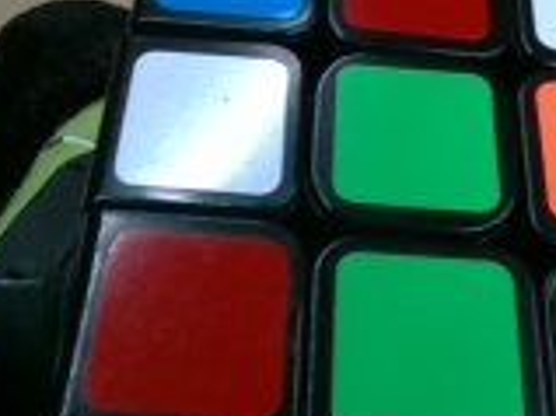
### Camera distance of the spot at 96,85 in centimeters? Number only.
13.1

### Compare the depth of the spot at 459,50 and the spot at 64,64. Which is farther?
spot at 64,64

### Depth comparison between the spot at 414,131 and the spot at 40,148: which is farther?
spot at 40,148

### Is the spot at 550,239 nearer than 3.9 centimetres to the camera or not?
No

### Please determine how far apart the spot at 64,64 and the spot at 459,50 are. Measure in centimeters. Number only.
7.7

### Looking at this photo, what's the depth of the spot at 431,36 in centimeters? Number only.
8.2

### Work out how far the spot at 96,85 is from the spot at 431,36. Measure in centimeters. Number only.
6.9

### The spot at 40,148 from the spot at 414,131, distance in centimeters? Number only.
6.9

